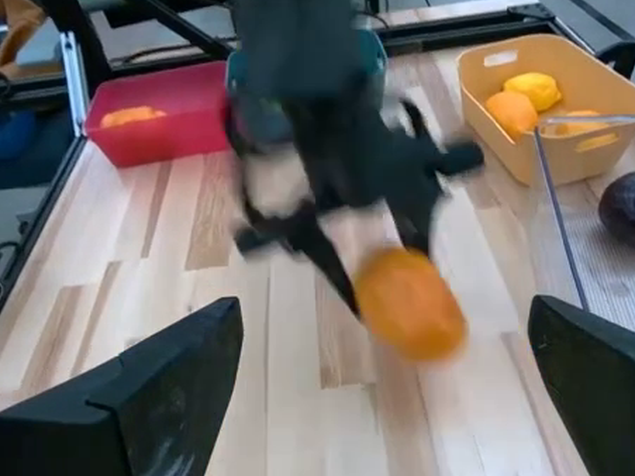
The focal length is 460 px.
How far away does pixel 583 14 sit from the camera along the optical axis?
8.594 ft

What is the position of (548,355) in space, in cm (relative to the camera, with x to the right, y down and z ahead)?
(5.0, 2.5, 9.5)

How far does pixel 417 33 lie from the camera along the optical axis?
75.9cm

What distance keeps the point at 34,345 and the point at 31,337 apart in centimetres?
1.2

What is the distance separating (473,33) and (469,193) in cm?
36.9

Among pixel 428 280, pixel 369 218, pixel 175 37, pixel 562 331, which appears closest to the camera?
pixel 562 331

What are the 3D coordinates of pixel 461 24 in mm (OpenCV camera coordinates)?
(241, -357, 757)

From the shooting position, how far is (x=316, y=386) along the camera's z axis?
1.213 ft

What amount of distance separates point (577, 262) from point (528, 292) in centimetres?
6.2

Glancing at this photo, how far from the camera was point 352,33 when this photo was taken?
21.9cm

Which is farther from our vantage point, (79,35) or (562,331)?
(79,35)

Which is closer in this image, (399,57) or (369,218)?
(369,218)

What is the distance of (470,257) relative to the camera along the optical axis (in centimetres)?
43.7

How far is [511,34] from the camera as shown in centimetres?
72.8

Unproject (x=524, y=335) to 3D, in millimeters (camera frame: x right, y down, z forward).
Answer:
(173, 82, 373)

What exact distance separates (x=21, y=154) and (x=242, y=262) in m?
1.12

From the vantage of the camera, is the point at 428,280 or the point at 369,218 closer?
the point at 428,280

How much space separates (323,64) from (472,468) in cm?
28.0

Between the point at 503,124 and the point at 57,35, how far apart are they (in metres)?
1.10

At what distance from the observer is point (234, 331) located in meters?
0.10

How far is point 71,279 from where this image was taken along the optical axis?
0.49m

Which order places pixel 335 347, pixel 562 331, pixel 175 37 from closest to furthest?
pixel 562 331
pixel 335 347
pixel 175 37

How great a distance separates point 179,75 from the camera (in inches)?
26.05
